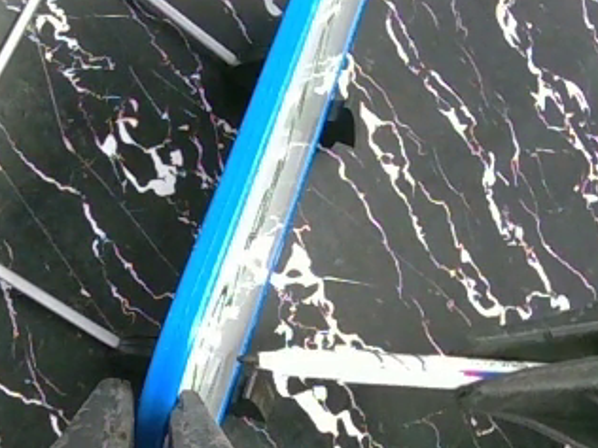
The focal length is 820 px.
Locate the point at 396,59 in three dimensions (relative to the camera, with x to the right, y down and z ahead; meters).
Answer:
(0.052, -0.090, 0.480)

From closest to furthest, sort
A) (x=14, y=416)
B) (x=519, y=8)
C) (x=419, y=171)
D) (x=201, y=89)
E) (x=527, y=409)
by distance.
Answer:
(x=527, y=409), (x=14, y=416), (x=201, y=89), (x=419, y=171), (x=519, y=8)

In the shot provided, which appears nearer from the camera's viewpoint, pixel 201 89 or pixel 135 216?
pixel 135 216

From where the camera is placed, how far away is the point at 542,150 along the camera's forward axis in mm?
552

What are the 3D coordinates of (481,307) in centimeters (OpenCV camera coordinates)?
(10.2, 4.9, 48.8)

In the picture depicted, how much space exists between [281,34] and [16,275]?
0.191 metres

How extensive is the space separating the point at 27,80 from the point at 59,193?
49 mm

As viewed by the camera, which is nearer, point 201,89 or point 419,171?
point 201,89

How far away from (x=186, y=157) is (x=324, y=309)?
4.06 inches

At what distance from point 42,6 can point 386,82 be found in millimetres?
202

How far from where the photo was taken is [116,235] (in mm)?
346

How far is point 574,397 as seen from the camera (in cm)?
26.8

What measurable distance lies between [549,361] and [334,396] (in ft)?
0.480

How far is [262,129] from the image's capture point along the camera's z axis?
0.151 meters

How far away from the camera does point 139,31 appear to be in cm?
37.4

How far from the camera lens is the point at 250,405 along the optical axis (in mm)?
369

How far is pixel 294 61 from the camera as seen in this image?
159 millimetres

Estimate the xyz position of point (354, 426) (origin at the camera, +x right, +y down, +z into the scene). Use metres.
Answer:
(0.027, 0.101, 0.411)

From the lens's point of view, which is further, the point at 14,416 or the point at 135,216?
the point at 135,216

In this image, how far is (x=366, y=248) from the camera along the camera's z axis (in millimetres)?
439

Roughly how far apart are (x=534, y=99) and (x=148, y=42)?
0.918 feet

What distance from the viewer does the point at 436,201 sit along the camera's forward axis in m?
0.480

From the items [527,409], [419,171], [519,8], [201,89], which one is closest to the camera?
[527,409]
